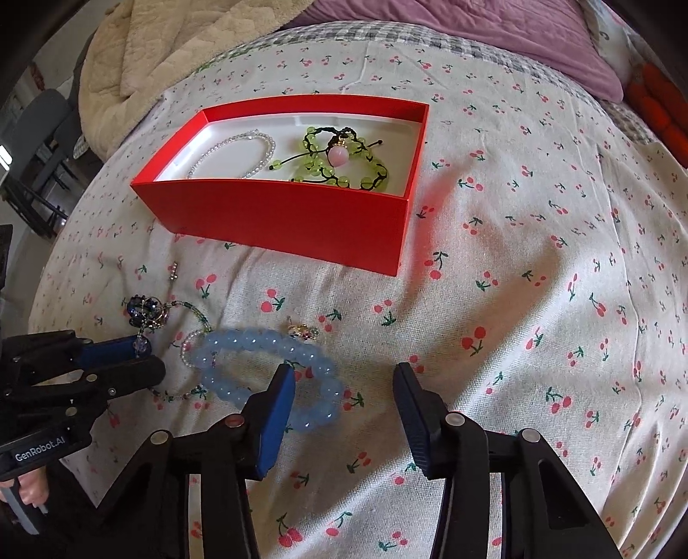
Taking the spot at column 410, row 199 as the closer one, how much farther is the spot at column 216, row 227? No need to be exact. 0.05 m
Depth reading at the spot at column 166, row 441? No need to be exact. 0.06 m
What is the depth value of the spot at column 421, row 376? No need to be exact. 0.12 m
